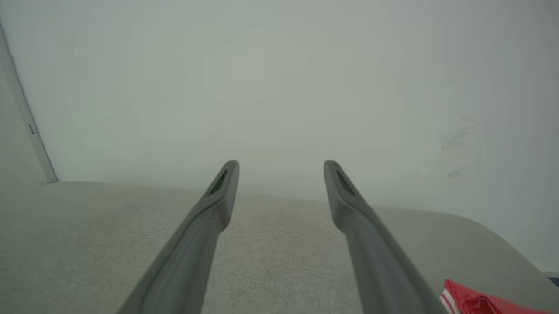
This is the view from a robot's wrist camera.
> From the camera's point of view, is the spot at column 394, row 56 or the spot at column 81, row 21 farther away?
The spot at column 81, row 21
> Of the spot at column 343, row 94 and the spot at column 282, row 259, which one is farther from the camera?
The spot at column 343, row 94
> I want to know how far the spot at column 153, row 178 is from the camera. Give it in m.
0.734m
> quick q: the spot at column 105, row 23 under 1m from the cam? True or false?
True
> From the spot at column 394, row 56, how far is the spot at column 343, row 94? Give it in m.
0.140m
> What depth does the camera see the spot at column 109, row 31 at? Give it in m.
0.608m
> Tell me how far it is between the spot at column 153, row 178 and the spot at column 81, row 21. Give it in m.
0.524m
